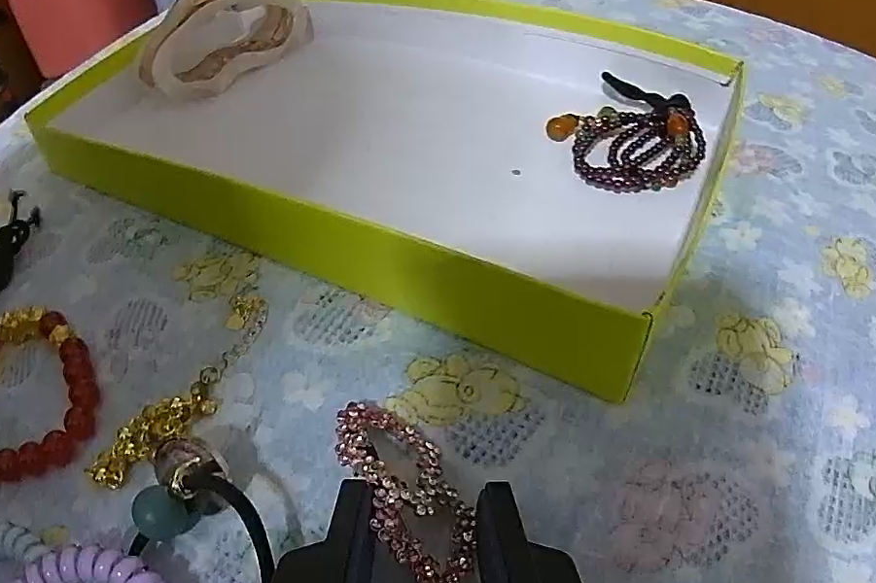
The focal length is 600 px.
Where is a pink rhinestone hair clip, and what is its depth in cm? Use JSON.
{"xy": [416, 497], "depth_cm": 12.6}
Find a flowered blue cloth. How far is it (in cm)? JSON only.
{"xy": [861, 477], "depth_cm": 12.0}
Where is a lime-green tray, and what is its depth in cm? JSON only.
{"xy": [426, 270], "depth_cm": 14.2}
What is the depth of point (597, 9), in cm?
29.6
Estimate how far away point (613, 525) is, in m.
0.12
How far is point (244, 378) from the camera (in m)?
0.16
